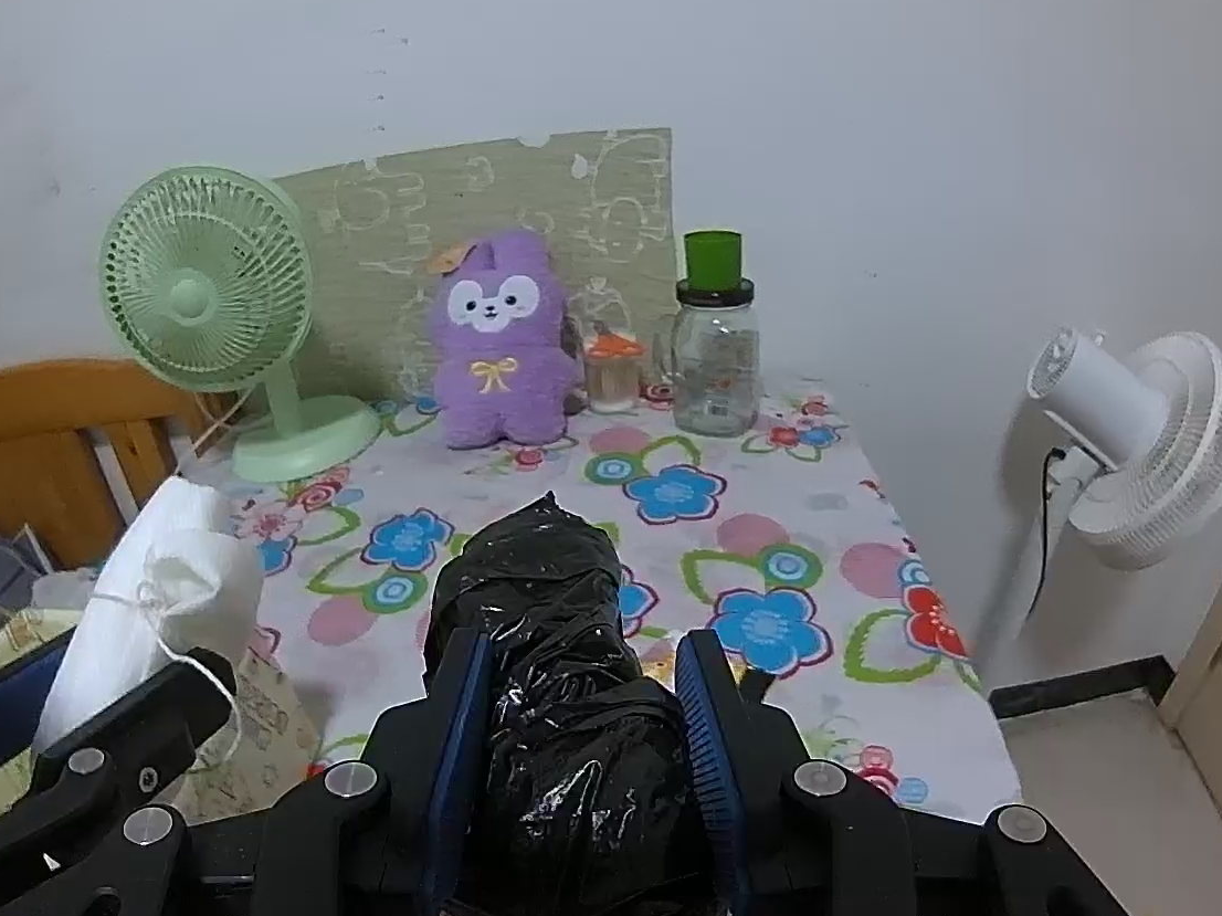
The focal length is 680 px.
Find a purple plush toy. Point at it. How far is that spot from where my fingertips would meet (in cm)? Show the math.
Where the fingertips would meet: pixel (588, 665), depth: about 12.9 cm
Purple plush toy: pixel (505, 376), depth: about 63.7 cm
Ahead = object depth - fingertip depth = 63.7 - 12.9 = 50.8 cm
Right of the fingertips: about -7.4 cm
Down from the fingertips: about -13.3 cm
Distance = sqrt(ahead^2 + right^2 + down^2) = sqrt(50.8^2 + (-7.4)^2 + (-13.3)^2) = 53.0 cm
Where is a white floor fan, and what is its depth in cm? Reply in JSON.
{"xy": [1161, 421], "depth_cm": 53.7}
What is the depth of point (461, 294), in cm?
66.0
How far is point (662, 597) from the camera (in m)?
0.454
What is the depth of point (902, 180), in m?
0.640
